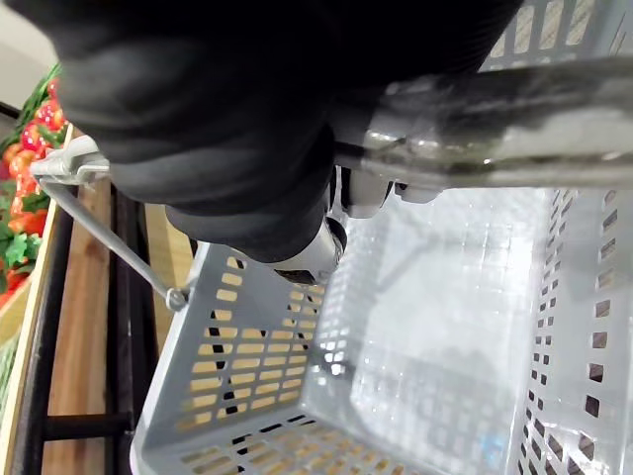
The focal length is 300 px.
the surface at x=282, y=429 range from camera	0.285 m
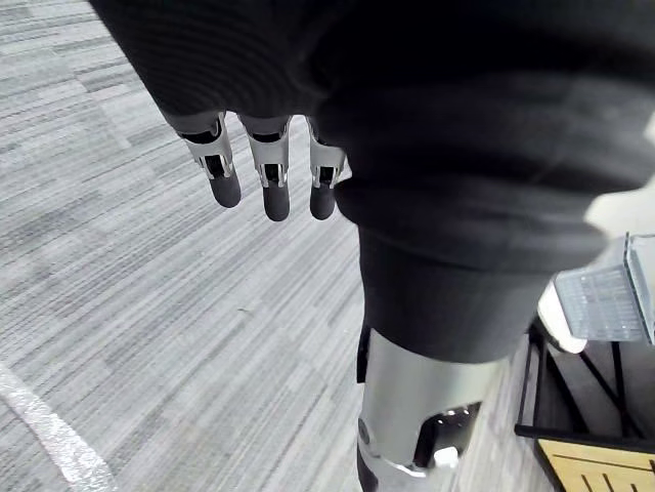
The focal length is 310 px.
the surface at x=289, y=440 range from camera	0.649 m
